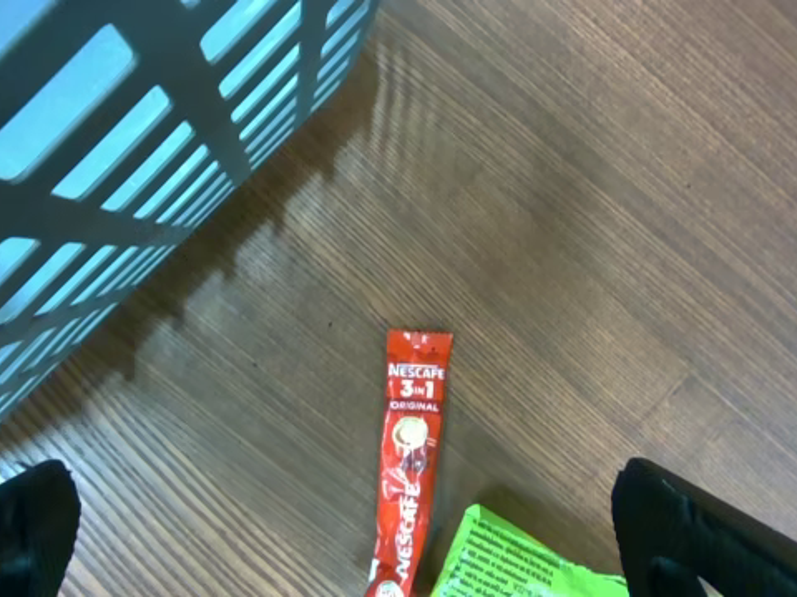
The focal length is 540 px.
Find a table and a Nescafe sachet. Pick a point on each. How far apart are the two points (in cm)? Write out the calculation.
Table: at (613, 198), depth: about 29.6 cm
Nescafe sachet: at (415, 456), depth: about 28.0 cm
Difference in the image plane: about 17.7 cm
Depth difference = 29.6 - 28.0 = 1.6 cm
Straight-line distance = sqrt(difference in the image plane^2 + depth difference^2) = sqrt(17.7^2 + 1.6^2) = 17.8 cm
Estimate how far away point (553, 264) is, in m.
0.29
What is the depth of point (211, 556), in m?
0.29
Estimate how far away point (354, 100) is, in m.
0.29
